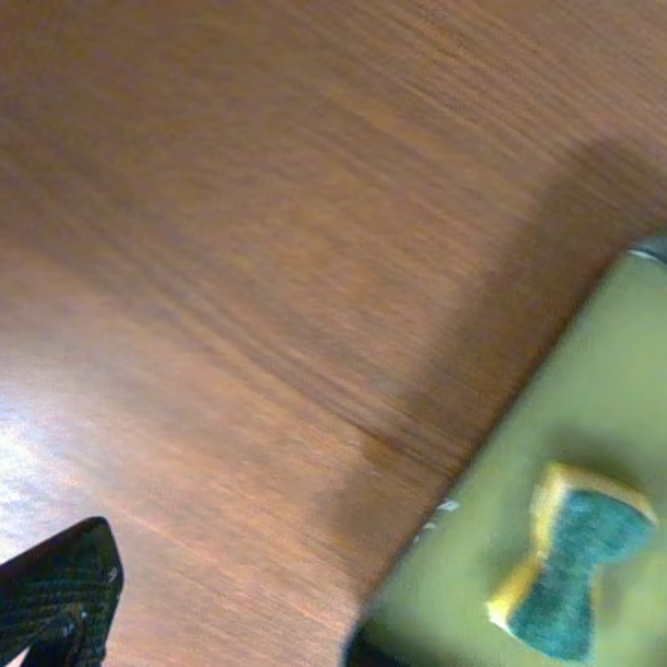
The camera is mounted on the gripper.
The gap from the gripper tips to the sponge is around 22.5 centimetres.
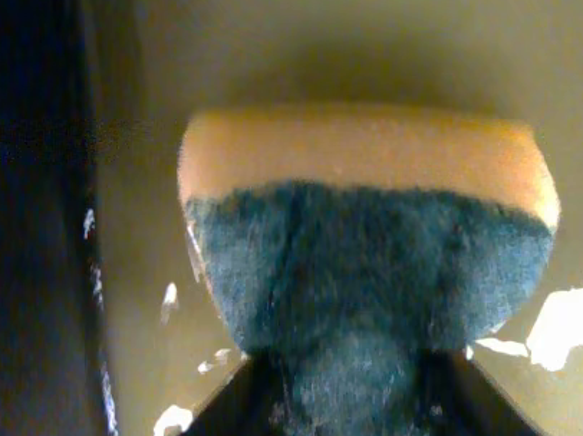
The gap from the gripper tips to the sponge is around 4.3 centimetres.
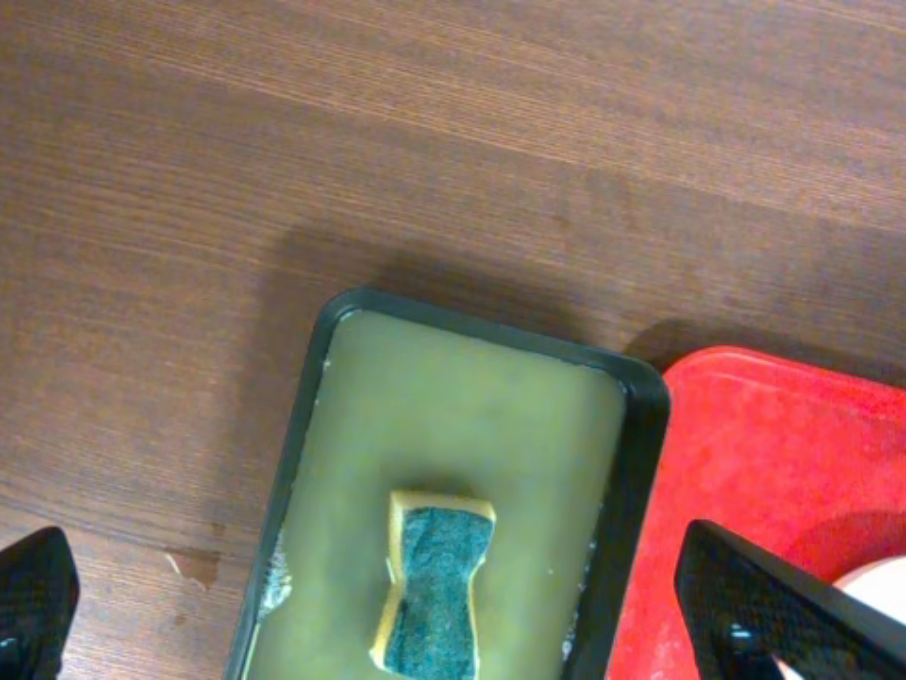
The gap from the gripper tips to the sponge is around 23.3 centimetres.
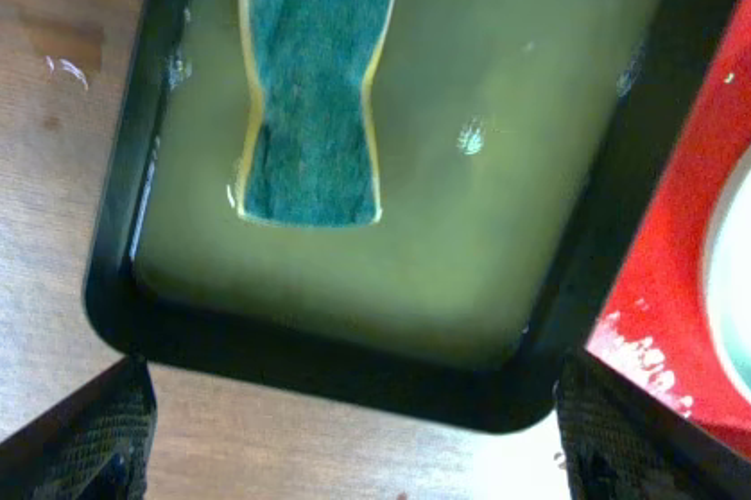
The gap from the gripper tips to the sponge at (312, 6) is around 13.7 centimetres.
